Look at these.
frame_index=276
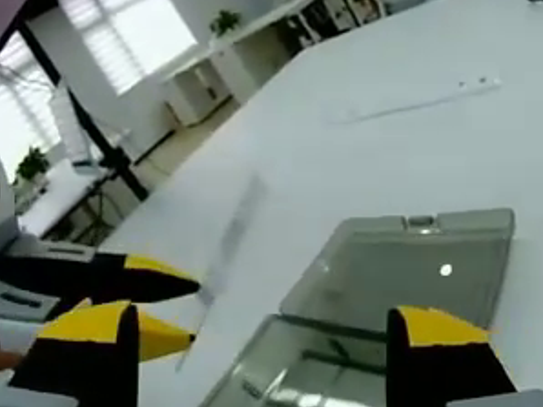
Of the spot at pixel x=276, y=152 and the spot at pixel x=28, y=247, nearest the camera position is the spot at pixel x=28, y=247.
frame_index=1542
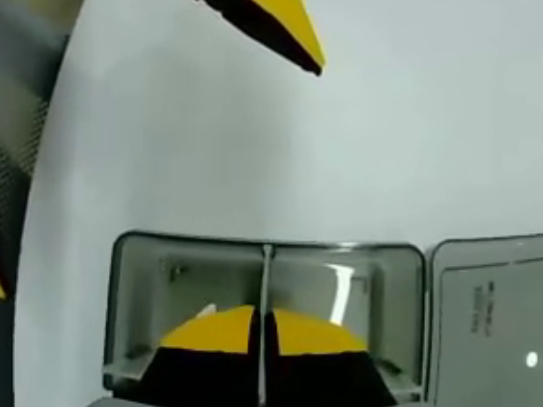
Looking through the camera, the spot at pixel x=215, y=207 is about 18.7 centimeters away.
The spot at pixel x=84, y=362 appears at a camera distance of 17.1 centimeters.
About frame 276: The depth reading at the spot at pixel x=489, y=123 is 38.7 centimeters.
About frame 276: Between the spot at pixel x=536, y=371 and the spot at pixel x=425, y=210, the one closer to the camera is the spot at pixel x=536, y=371.
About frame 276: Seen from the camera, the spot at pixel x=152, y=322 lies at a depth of 17.5 centimeters.
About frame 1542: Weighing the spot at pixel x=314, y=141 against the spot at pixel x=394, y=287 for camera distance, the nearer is the spot at pixel x=394, y=287.
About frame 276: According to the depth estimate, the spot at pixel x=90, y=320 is 9.8 centimeters from the camera.
